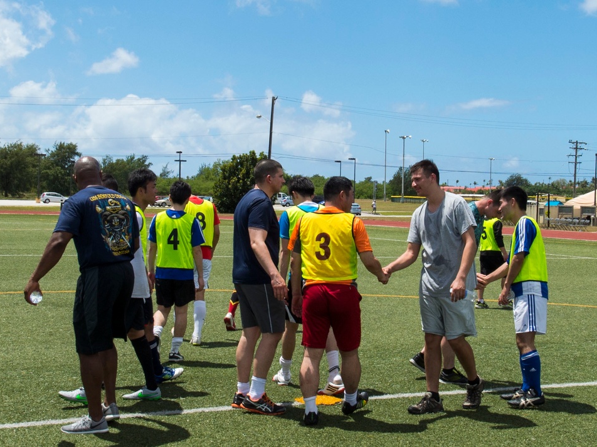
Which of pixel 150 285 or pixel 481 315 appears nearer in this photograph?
pixel 150 285

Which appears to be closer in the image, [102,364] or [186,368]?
[102,364]

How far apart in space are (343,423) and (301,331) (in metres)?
3.52

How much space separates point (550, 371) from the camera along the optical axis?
6457 mm

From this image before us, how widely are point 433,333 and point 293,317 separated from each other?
4.68 feet

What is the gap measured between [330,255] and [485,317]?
5.82m

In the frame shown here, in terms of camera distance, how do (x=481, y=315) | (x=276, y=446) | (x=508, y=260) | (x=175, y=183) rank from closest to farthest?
(x=276, y=446), (x=508, y=260), (x=175, y=183), (x=481, y=315)

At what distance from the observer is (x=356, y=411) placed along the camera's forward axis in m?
5.21

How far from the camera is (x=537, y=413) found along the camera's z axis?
5169 millimetres

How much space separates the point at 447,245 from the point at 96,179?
3013 mm

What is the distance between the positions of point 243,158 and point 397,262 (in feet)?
193

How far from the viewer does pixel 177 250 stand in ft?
22.1

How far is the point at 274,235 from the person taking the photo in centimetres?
532

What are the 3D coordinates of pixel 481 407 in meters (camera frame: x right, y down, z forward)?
(1.65, 1.66, 5.35)

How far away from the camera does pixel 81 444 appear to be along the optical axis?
435 centimetres

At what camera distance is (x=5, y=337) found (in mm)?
7632

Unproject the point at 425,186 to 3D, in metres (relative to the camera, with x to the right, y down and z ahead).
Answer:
(1.12, -0.33, 5.25)

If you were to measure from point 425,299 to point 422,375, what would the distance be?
1.37m

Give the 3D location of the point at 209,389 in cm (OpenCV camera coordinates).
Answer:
(-86, 161, 575)

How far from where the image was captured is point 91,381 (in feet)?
14.8

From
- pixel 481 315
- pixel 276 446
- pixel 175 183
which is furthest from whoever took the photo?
pixel 481 315

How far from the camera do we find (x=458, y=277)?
492 centimetres

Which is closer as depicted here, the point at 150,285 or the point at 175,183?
the point at 150,285
